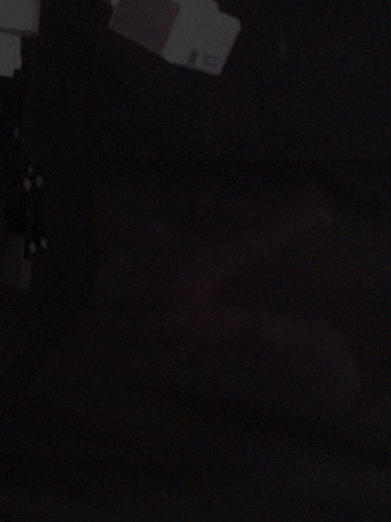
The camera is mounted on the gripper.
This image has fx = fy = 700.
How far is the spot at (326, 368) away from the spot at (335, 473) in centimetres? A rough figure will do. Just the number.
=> 13
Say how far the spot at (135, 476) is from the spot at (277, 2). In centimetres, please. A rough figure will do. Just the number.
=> 59
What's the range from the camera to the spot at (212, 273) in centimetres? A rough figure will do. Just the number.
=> 87
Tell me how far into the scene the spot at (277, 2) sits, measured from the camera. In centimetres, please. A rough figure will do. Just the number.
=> 76
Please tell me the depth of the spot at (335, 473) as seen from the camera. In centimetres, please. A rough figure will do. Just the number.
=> 84
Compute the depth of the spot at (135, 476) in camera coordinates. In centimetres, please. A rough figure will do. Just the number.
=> 89
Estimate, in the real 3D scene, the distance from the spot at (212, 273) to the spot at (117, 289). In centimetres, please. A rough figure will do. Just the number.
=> 13
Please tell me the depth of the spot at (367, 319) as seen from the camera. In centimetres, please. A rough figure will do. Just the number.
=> 83
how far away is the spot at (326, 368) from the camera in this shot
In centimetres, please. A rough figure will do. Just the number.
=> 85
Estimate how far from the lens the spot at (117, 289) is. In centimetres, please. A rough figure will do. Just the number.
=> 92
